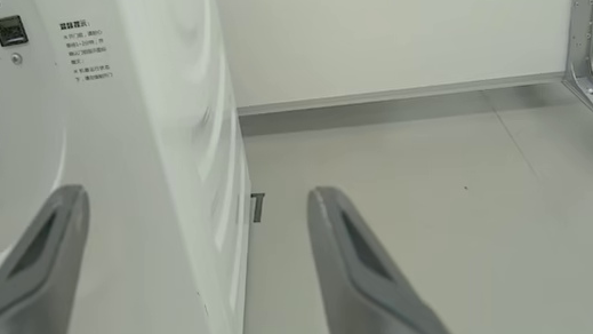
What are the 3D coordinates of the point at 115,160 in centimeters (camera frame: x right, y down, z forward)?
(-14.1, -0.6, 42.6)

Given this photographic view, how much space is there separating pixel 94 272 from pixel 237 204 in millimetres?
309

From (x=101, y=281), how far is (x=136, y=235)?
6.7 centimetres

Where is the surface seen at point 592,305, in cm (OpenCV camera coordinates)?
(34.0, 16.4, 73.4)

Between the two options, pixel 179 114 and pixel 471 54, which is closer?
pixel 179 114

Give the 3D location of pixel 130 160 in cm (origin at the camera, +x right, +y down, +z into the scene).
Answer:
(-12.9, -0.6, 42.7)

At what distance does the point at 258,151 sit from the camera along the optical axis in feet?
3.66

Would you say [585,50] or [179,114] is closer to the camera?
[179,114]

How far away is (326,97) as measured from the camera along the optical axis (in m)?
1.07

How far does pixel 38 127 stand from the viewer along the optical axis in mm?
421

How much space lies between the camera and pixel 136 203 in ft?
1.47

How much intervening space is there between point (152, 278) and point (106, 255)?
47 millimetres

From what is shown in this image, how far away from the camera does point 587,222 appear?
0.86 meters

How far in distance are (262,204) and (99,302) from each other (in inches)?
18.81

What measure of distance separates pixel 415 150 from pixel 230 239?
0.49m

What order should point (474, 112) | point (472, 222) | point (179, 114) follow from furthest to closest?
1. point (474, 112)
2. point (472, 222)
3. point (179, 114)

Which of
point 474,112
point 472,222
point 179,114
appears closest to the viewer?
point 179,114

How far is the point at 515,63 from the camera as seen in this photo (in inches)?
41.88

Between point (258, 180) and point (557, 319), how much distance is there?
50.4 cm

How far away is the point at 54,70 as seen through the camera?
38.9cm

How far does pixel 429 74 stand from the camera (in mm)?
1061

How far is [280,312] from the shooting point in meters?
0.75
